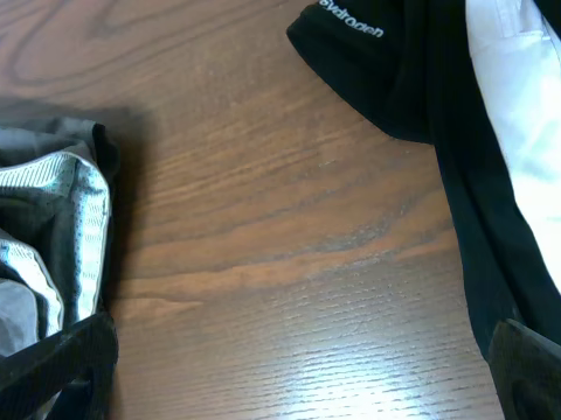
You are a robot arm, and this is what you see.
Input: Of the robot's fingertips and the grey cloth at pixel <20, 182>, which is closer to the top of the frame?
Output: the grey cloth at pixel <20, 182>
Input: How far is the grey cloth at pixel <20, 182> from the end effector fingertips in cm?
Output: 28.4
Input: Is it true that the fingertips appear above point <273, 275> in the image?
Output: no
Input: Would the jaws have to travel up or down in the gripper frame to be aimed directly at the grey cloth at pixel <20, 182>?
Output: down
